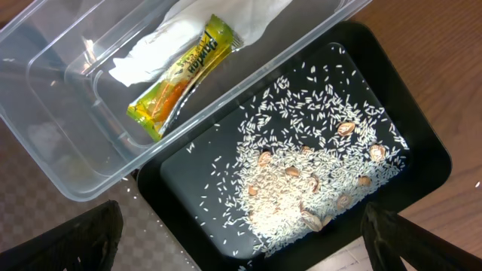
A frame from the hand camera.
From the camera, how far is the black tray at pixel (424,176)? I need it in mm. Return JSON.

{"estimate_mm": 260}

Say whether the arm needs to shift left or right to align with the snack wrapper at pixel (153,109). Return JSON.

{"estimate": "left"}

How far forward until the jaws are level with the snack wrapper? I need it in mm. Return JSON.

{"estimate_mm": 166}

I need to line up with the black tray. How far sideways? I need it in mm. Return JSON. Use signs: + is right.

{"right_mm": 198}

